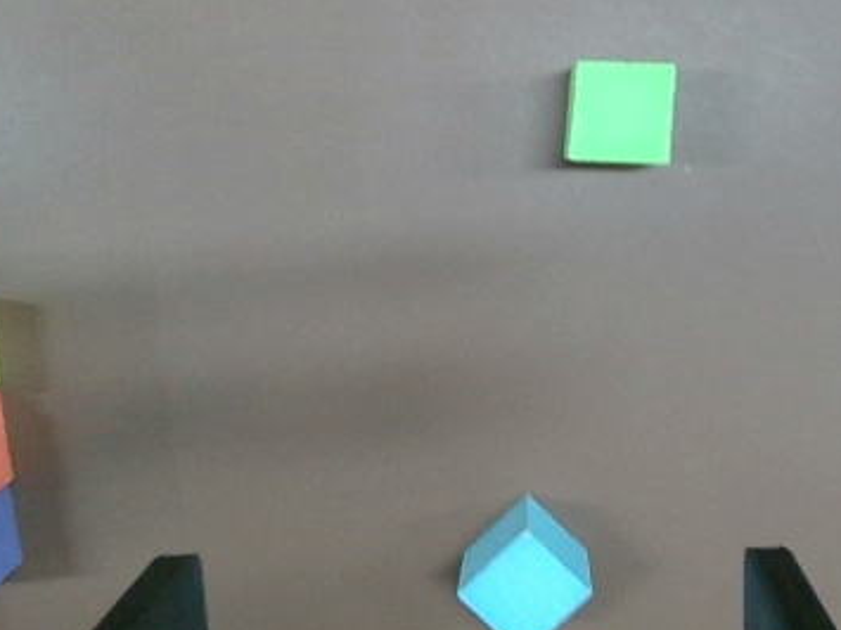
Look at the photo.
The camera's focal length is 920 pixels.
the light blue cube near <524, 579>, width
(A) 4.3 cm
(B) 13.8 cm
(C) 2.4 cm
(D) 7.7 cm
(D)
Let me know the depth of the light blue cube near <524, 579>.
(A) 56.5 cm
(B) 28.5 cm
(A)
